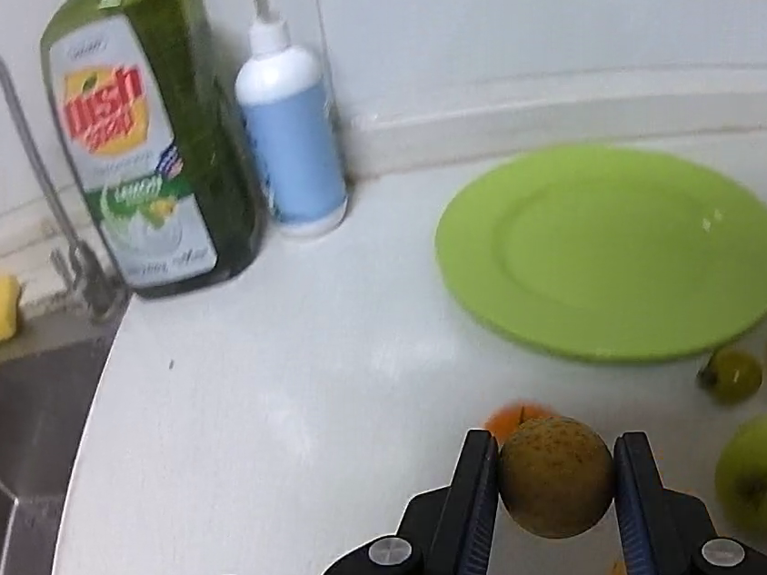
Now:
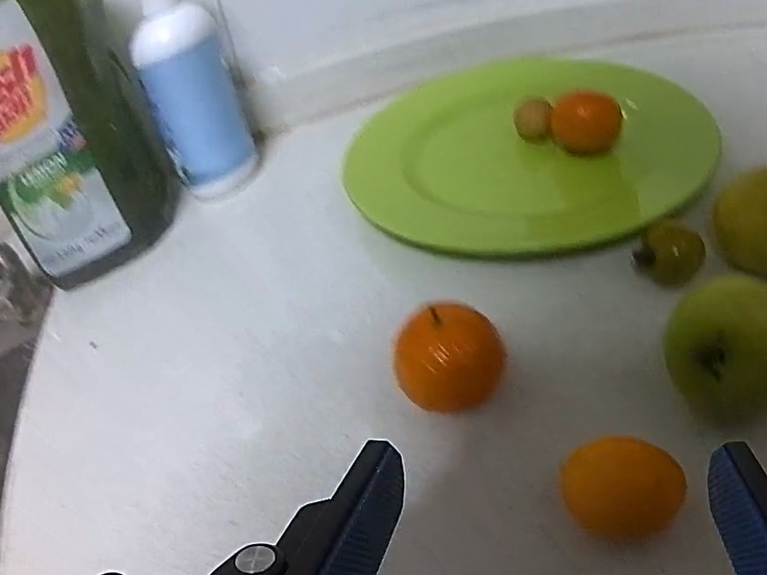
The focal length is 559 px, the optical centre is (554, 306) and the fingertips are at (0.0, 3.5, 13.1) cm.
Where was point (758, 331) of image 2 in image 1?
out of view
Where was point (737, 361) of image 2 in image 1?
out of view
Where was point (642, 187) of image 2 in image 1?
[713, 305]
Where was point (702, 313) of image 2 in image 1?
[752, 447]
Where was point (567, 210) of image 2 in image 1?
[642, 317]
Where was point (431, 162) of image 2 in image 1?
[518, 243]
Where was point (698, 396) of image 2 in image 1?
[738, 521]
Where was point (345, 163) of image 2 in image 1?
[437, 231]
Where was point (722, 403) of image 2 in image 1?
[758, 529]
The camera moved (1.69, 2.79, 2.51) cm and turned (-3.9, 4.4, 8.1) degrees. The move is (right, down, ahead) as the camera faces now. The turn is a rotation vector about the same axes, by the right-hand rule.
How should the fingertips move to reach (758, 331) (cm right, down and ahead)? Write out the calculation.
Match in image 1: out of view, so can't triangulate
Estimated depth ≈ 17.2 cm
Right of the camera ≈ 6.6 cm
Down from the camera ≈ 0.8 cm
From the fingertips = (right, down, depth) - fingertips = (6.6, 0.8, 17.2) - (0.0, 3.5, 13.1) = (6.6, -2.7, 4.1) cm
Would the fingertips close on that exact spot? no
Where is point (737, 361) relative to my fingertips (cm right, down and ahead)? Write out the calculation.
Match in image 1: out of view, so can't triangulate
Estimated depth ≈ 17.3 cm
Right of the camera ≈ 5.9 cm
Down from the camera ≈ 1.8 cm
From the fingertips = (right, down, depth) - fingertips = (5.9, 1.8, 17.3) - (0.0, 3.5, 13.1) = (5.9, -1.7, 4.2) cm
Would the fingertips close on that exact spot? no
